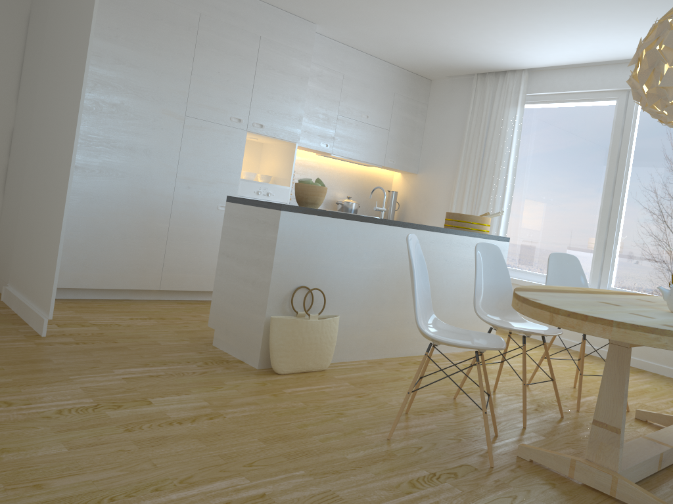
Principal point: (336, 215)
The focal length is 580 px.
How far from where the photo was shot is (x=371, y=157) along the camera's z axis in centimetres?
652

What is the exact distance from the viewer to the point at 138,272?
465 centimetres

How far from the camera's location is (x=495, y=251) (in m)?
3.51

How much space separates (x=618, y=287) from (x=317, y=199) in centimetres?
327

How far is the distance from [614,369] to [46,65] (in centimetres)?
382

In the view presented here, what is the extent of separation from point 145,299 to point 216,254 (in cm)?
70

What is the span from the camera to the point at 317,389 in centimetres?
309

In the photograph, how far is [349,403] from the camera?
294 centimetres

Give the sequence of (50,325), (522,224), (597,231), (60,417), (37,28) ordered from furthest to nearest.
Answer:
(522,224), (597,231), (37,28), (50,325), (60,417)

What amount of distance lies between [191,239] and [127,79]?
54.5 inches

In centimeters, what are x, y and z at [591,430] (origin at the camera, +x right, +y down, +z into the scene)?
(104, 88, 238)

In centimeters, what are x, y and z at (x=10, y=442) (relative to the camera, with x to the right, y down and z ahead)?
(-112, 78, 200)

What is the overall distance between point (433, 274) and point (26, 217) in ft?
9.30

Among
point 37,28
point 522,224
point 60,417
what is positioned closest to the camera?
point 60,417

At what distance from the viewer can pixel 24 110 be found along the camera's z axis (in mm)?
4298

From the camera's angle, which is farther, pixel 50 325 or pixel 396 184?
pixel 396 184

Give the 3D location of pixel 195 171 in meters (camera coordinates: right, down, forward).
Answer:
(-1.18, -0.37, 4.89)

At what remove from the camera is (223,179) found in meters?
5.08

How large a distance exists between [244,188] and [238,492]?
141 inches

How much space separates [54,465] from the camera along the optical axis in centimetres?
188

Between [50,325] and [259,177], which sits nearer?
[50,325]

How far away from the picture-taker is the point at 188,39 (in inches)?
186

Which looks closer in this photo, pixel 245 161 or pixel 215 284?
pixel 215 284
